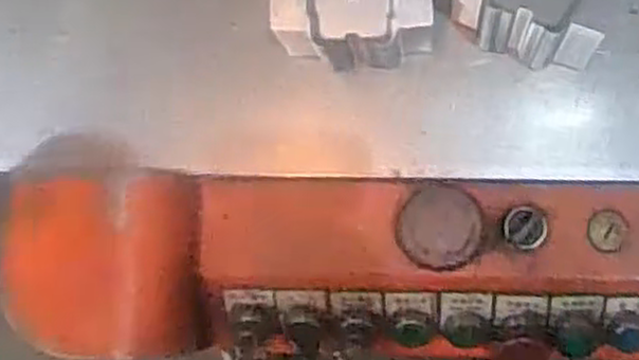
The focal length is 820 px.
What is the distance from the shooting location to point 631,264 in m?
0.57

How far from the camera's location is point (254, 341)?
0.61m

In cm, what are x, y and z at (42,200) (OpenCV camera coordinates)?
(-19.3, 1.4, 59.2)

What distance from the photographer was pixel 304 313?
24.20 inches

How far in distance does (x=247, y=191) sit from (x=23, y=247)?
0.15 meters

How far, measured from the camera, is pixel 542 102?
0.58 meters

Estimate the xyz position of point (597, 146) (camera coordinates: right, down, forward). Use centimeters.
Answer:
(20.1, -2.4, 58.1)

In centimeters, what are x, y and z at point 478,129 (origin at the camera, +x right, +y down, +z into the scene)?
(11.5, -3.6, 58.6)

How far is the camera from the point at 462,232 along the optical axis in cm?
55.2

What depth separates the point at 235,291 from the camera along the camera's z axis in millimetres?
611

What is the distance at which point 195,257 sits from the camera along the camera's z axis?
605 millimetres

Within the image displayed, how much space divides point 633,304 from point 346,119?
247 millimetres

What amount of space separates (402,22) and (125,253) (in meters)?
0.25

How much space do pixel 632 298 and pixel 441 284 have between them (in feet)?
0.45

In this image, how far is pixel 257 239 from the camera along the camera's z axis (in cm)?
60.7

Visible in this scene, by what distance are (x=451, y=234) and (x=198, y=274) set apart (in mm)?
187

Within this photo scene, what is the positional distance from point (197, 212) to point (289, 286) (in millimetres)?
86

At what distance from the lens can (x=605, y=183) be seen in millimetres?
565
